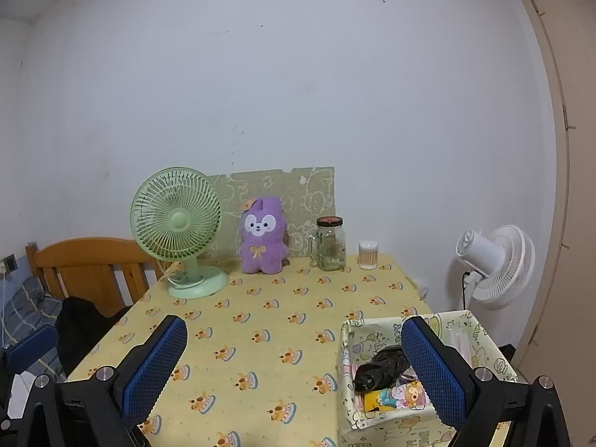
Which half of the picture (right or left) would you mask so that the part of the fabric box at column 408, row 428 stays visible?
left

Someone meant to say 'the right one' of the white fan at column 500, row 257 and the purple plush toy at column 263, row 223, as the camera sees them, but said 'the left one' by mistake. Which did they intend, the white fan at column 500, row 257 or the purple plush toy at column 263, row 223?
the white fan

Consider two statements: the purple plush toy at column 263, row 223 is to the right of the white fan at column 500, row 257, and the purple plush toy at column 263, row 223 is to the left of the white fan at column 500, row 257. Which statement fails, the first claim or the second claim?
the first claim

